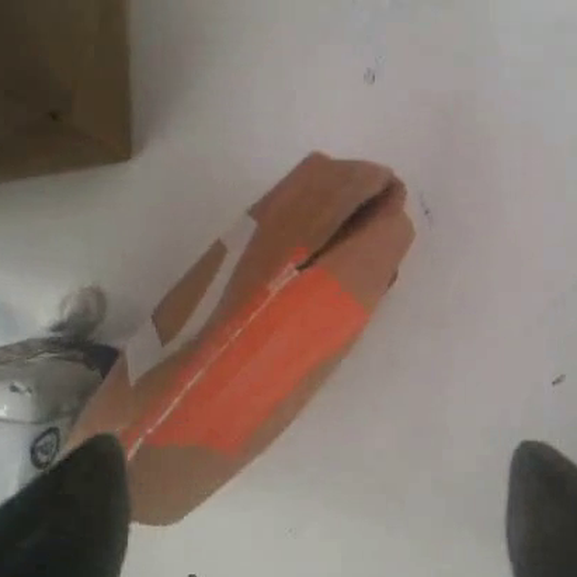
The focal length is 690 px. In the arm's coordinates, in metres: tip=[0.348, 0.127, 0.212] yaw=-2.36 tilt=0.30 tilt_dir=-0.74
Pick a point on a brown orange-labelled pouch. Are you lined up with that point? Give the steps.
Brown orange-labelled pouch: at (270, 309)
Going straight down, the gripper lands at: (313, 347)
Offset right in the image ≈ -0.011 m
Offset up in the image ≈ 0.027 m
Image right, in the arm's axes = (cos(yaw), sin(yaw)) = (cos(-2.36), sin(-2.36)) = (-0.710, -0.704)
Image up, in the arm's axes = (-sin(yaw), cos(yaw)) = (0.704, -0.710)
Move = offset right * image right + offset up * image up = -0.011 * (-0.710, -0.704) + 0.027 * (0.704, -0.710) = (0.027, -0.011) m
New position = tip + move = (0.348, 0.127) + (0.027, -0.011) = (0.375, 0.116) m
Distance to move = sqrt(0.027^2 + (-0.011)^2) = 0.029 m
Lined up (within 0.02 m)? 0.029 >= 0.02, so no
